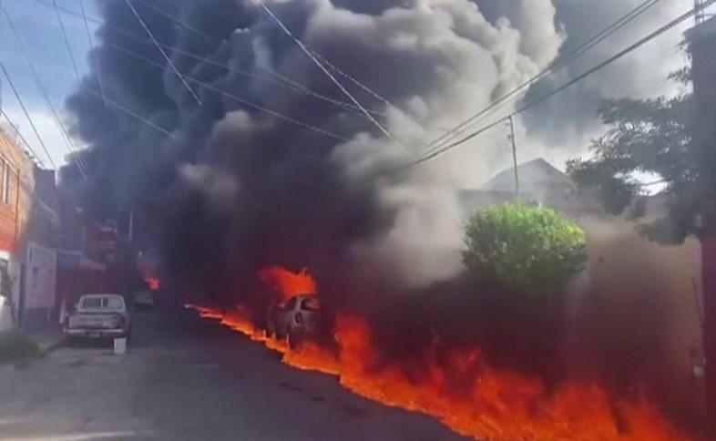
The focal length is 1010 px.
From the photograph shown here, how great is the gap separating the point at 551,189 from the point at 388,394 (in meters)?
7.60

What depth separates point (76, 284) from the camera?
47.9 metres

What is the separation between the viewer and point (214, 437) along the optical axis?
1085cm

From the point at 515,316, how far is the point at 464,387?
1383mm

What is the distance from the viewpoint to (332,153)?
2403 cm

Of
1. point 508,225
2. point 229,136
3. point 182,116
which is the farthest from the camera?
point 182,116

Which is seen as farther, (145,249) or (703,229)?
(145,249)

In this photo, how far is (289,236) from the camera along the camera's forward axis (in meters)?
26.5

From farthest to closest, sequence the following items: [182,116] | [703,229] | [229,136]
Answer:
[182,116], [229,136], [703,229]

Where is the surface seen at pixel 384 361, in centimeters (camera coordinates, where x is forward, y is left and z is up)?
(1850, -49, -259)

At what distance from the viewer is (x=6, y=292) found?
30.5 meters

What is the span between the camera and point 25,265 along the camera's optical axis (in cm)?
3450

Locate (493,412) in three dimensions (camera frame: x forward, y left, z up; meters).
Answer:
(13.93, -1.87, -2.65)

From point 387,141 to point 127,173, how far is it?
21142mm

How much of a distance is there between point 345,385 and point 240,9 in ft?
59.1

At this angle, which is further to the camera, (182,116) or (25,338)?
(182,116)

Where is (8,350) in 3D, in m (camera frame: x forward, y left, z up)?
(23.06, 8.01, -2.98)

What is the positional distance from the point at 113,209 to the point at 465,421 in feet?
127

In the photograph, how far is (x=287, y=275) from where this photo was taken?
31.6m

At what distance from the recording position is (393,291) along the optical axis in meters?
18.5

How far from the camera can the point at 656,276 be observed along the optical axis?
14.6 m

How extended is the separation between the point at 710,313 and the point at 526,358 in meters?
2.87

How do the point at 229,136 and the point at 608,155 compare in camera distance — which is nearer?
the point at 608,155
